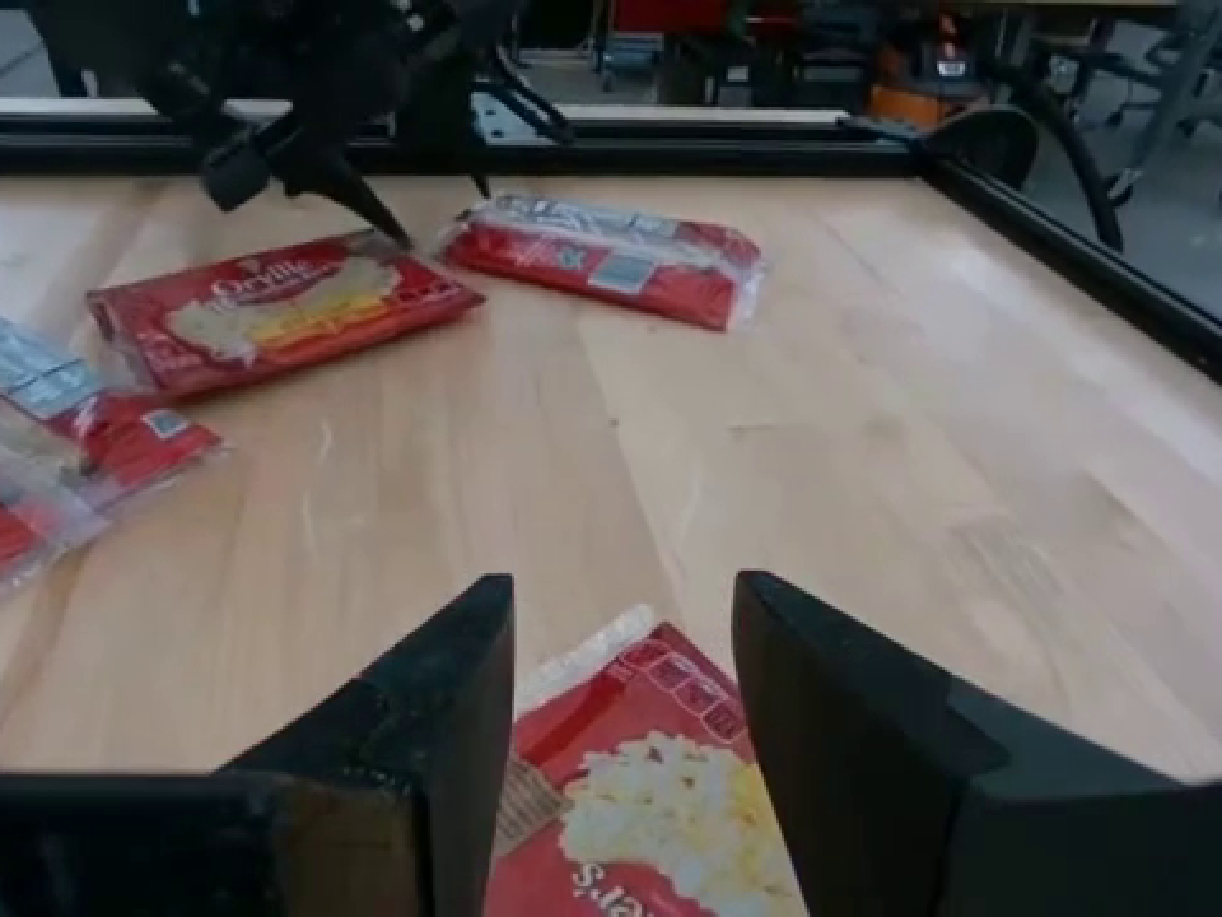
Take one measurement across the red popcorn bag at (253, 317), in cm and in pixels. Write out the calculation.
True size ≈ 14.9 cm
Endpoints: (116, 350), (440, 274)
Size in the image = √((440 − 116)² + (350 − 274)²) = 333 px
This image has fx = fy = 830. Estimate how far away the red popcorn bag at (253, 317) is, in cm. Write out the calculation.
Distance from the camera = focal length × true size ÷ size in the image = 830 × 14.9 ÷ 333 = 37.1 cm
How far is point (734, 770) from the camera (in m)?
0.202
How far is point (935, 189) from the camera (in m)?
0.583
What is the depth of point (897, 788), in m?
0.066
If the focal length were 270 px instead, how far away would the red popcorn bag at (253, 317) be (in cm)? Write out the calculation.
Distance from the camera = focal length × true size ÷ size in the image = 270 × 14.9 ÷ 333 = 12.1 cm
